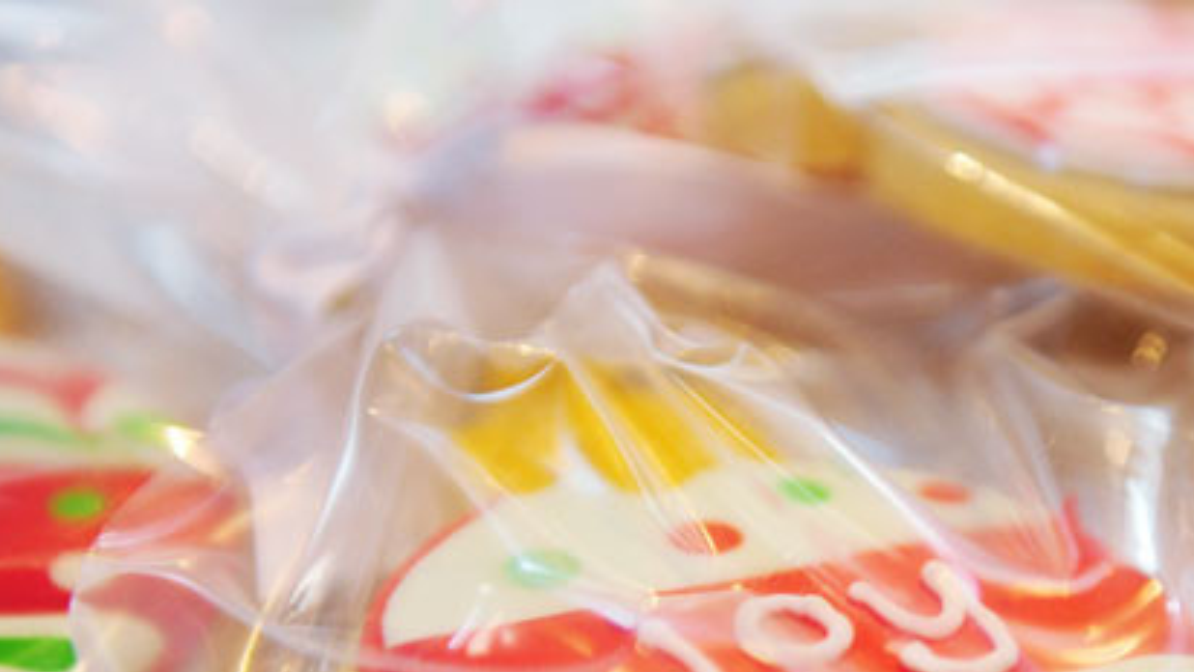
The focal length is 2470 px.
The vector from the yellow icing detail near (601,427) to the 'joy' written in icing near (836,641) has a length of 3.7 centimetres.
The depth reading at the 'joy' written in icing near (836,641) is 19.7 centimetres.
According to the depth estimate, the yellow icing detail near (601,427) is 22.1 centimetres from the camera.
